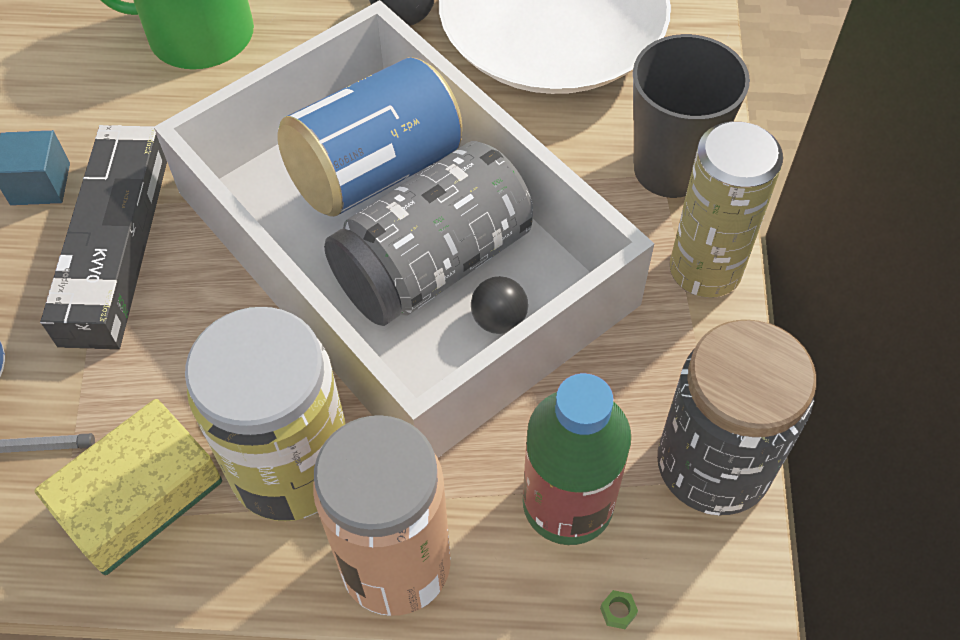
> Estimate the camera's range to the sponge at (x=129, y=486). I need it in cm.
I'd say 66.0 cm.
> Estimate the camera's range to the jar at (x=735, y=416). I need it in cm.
I'd say 58.5 cm.
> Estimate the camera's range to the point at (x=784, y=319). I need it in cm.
I'd say 169.4 cm.
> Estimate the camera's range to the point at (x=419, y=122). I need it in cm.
I'd say 72.8 cm.
